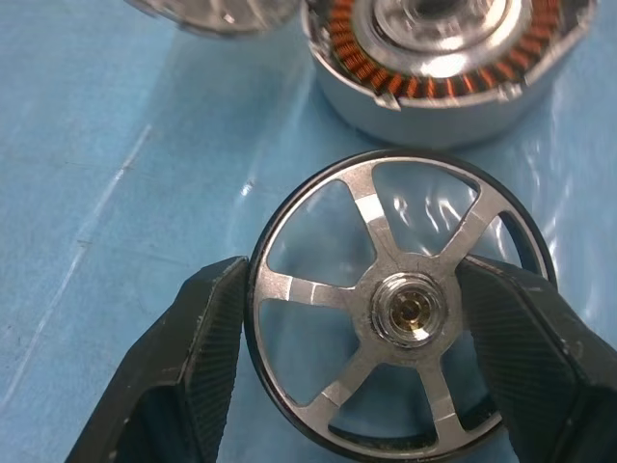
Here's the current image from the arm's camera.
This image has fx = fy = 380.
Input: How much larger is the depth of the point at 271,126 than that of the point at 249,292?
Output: 0.062 m behind.
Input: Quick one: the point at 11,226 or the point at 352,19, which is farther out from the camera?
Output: The point at 11,226 is further.
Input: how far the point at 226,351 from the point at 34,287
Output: The distance is about 0.131 m.
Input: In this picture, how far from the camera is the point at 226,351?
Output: The camera is 0.080 m from the point at 226,351.
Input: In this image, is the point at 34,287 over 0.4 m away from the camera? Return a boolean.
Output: false
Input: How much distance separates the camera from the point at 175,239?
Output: Its depth is about 0.154 m.
